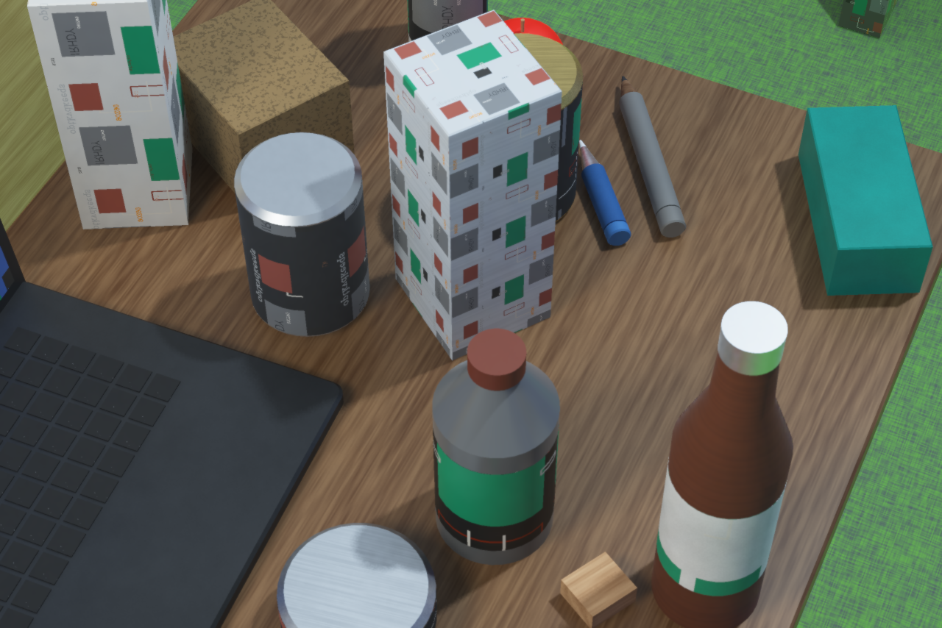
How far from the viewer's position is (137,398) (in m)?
1.090

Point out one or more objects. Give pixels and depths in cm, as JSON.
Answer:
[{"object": "bottle", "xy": [495, 451], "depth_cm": 94.9}]

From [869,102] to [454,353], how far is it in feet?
5.280

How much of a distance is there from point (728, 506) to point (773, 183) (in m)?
0.362

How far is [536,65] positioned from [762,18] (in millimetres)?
1763

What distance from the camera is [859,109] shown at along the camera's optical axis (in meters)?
1.191

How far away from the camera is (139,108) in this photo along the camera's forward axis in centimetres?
110.7

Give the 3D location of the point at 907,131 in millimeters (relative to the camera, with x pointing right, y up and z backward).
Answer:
(603, 252, -2553)

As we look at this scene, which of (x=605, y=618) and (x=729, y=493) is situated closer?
(x=729, y=493)

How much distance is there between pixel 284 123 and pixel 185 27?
18.6 centimetres

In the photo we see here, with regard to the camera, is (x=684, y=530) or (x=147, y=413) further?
(x=147, y=413)

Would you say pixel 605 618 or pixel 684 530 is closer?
pixel 684 530

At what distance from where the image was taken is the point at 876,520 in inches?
84.99

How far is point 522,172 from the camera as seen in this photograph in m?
1.024

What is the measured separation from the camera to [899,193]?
114.6 cm

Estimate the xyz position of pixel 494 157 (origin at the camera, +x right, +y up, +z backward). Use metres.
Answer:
(0.013, 0.085, -1.002)

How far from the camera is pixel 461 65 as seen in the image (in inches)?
39.44

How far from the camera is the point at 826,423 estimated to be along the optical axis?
1093 mm
